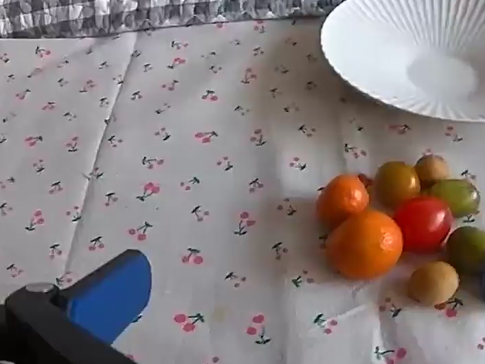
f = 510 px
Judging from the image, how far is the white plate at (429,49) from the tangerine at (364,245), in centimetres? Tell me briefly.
It's about 25.1 centimetres.
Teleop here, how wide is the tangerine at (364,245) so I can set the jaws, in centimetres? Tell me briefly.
Looks like 4.4 centimetres.
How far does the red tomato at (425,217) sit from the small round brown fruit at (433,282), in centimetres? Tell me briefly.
About 4.4 centimetres apart.
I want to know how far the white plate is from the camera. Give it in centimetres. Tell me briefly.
Around 47.6 centimetres.
